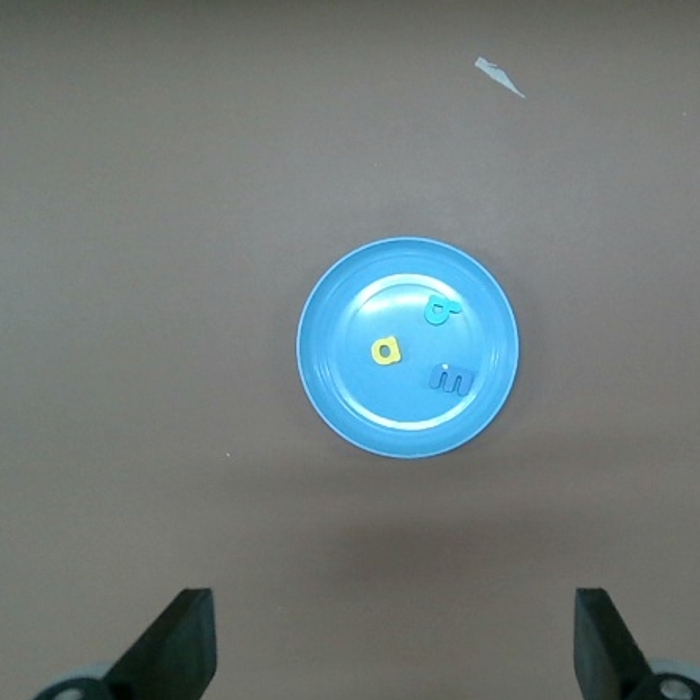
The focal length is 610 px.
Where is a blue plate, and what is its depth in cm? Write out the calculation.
Position in the image: (407, 331)
Opposite edges: (358, 249), (457, 446)
Apparent size = sqrt((457 - 358)**2 + (446 - 249)**2) = 220 px
Physical size ~ 19.8 cm
Depth = focal length * physical size / apparent size = 610 * 19.8 / 220 = 54.9 cm
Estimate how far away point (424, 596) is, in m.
0.588
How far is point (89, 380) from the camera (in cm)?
57.1
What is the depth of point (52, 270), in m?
0.563
